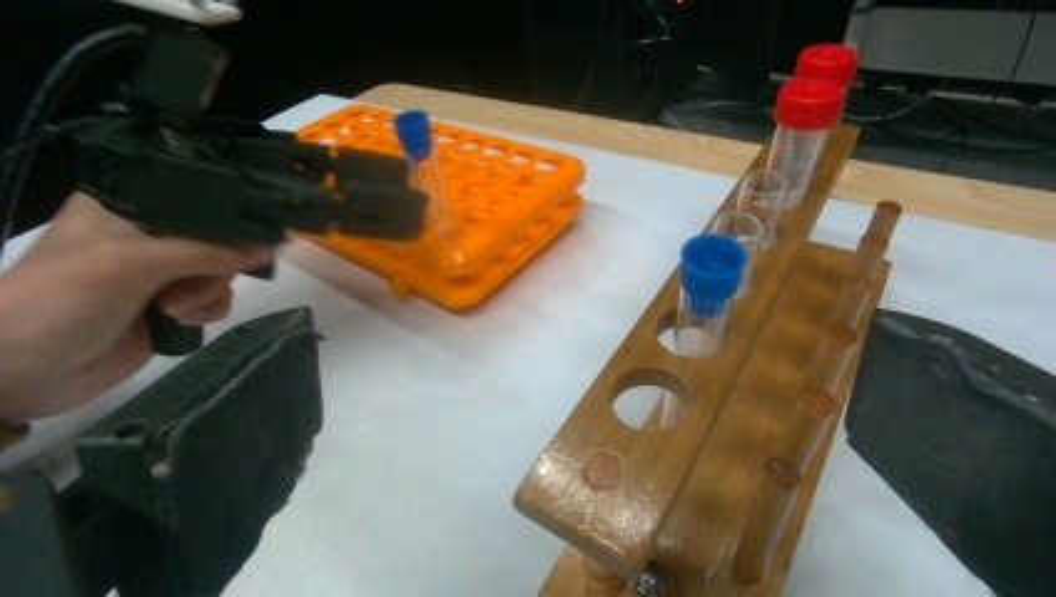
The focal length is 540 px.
| width (the red cap at pixel (808, 108)) | 2.0 cm |
| farther item, the orange rack at pixel (514, 202) vs the red cap at pixel (808, 108) | the orange rack |
| 3D dist the red cap at pixel (808, 108) to the orange rack at pixel (514, 202) | 16.6 cm |
